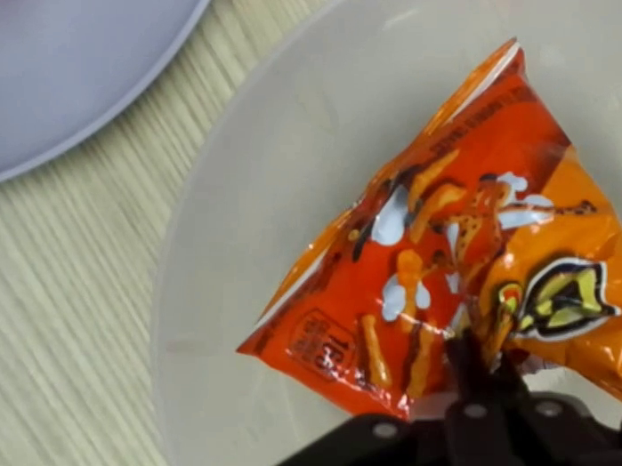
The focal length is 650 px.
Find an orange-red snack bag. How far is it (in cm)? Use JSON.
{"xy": [480, 245], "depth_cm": 14.6}
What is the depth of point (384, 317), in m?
0.158
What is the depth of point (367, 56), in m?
0.165
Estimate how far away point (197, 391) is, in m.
0.162
